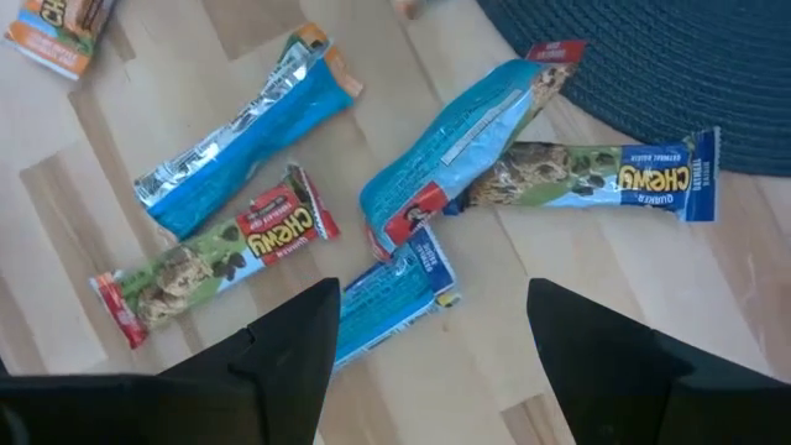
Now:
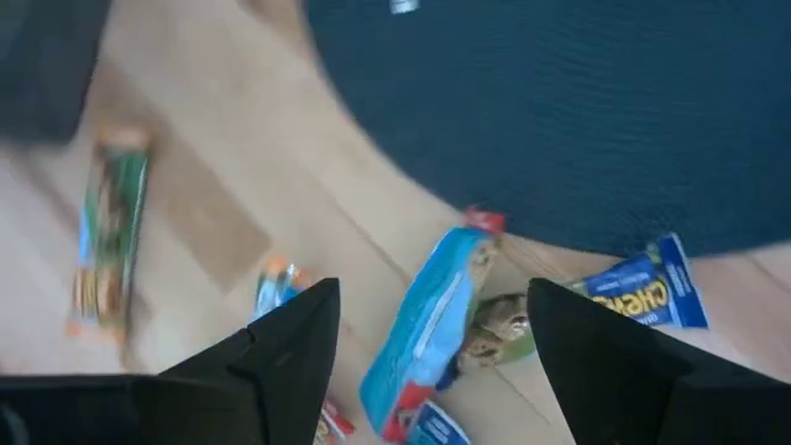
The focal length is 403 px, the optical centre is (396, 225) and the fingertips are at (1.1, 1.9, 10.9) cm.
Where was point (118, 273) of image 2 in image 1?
out of view
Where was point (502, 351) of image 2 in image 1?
[521, 191]
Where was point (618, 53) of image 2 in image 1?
out of view
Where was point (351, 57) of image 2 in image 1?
out of view
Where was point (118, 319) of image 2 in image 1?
[85, 41]
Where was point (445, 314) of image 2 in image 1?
[492, 124]
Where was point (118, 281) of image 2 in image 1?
out of view
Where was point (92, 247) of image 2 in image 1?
out of view
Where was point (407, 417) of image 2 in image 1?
[415, 218]
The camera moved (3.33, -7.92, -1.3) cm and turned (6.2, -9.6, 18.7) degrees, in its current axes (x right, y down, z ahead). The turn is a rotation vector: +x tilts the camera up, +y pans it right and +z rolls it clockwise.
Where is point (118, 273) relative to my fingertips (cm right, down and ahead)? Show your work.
In image 1: out of view, so can't triangulate
Depth by eye ≈ 24.8 cm
Right of the camera ≈ -17.3 cm
Down from the camera ≈ 3.0 cm
From the fingertips = (right, down, depth) - fingertips = (-17.3, 3.0, 24.8) - (1.1, 1.9, 10.9) = (-18.4, 1.1, 13.9) cm
Would the fingertips close on that exact spot? no
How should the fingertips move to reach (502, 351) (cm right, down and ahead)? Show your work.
In image 1: (521, 191)
Lens distortion: small
Corrected for the turn = (521, 191) rotated by (-6.2, 9.6, -18.7) degrees = (585, 181)
Disparity in y = 181 - 351 = -170 px
Pixels from centre = 181 - 225 = -44 px
Depth = (focal length × move down - pixels from centre × move ahead) / disparity = (403 × (-7.92) - (-44) × (-1.3)) / (-170) = (-3191.76 - 57.2) / (-170) = -3248.96 / (-170) = 19.1 cm
Right of the camera = (x - centre x) × depth / focal length = (502 - 396) × 19.1 / 403 = 5.0 cm
Down from the camera = (y - centre y) × depth / focal length = (351 - 225) × 19.1 / 403 = 6.0 cm
From the fingertips = (right, down, depth) - fingertips = (5.0, 6.0, 19.1) - (1.1, 1.9, 10.9) = (3.9, 4.1, 8.2) cm
Would the fingertips close on that exact spot? no
